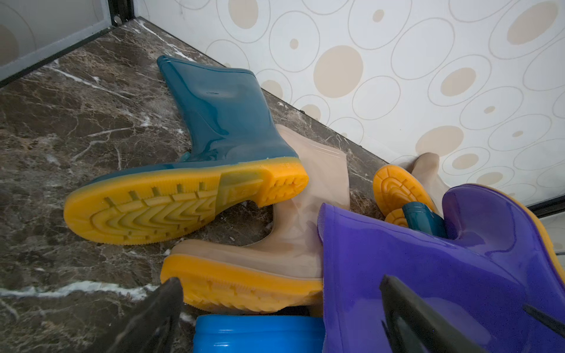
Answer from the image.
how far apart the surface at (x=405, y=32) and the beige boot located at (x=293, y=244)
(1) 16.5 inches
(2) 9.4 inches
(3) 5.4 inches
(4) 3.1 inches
1
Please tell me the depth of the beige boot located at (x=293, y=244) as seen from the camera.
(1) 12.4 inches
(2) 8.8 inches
2
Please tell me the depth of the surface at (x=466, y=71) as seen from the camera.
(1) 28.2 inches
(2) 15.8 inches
2
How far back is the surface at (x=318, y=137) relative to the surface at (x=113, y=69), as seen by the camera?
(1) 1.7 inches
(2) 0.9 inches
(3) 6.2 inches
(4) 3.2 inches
3
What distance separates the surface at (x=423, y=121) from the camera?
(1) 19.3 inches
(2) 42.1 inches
1
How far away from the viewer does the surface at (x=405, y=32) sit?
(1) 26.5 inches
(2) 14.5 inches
2
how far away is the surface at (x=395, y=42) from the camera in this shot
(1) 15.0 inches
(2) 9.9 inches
1
